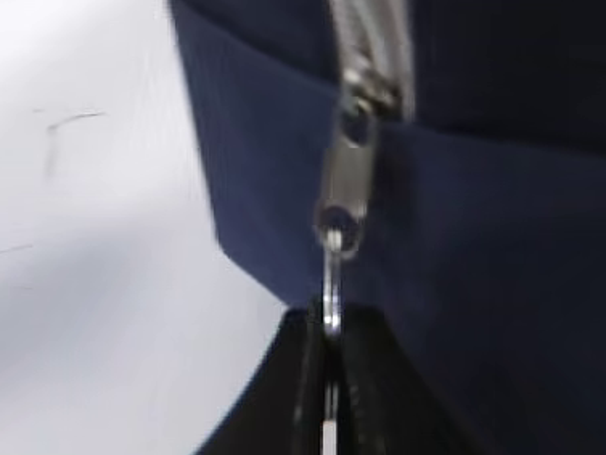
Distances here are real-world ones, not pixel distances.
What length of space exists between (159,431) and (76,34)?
0.678ft

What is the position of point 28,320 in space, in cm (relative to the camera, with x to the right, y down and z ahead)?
(-8.1, 2.7, 23.8)

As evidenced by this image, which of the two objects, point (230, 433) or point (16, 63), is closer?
point (230, 433)

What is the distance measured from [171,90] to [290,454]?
0.782ft

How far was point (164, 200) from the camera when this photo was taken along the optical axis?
0.848 ft

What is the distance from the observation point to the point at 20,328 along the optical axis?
0.236 metres

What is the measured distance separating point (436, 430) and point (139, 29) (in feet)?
0.943

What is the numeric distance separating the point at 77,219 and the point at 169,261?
0.134 ft

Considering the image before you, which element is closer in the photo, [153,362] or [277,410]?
[277,410]

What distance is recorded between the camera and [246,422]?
0.283 ft

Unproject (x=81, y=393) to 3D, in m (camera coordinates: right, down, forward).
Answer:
(-0.059, 0.044, 0.216)

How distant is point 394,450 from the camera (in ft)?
0.263

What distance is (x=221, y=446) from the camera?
3.23 inches

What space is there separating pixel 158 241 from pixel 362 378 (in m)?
0.161

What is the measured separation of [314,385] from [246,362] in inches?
4.70

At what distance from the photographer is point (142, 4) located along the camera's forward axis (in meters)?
0.353

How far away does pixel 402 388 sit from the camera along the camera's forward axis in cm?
9.2

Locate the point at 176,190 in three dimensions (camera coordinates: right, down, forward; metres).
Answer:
(-0.042, -0.012, 0.260)

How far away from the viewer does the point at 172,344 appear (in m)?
0.220

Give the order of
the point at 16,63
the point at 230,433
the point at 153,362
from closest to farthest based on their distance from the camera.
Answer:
the point at 230,433 < the point at 153,362 < the point at 16,63

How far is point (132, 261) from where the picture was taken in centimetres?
24.4

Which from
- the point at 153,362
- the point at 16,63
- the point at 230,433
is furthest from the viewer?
the point at 16,63
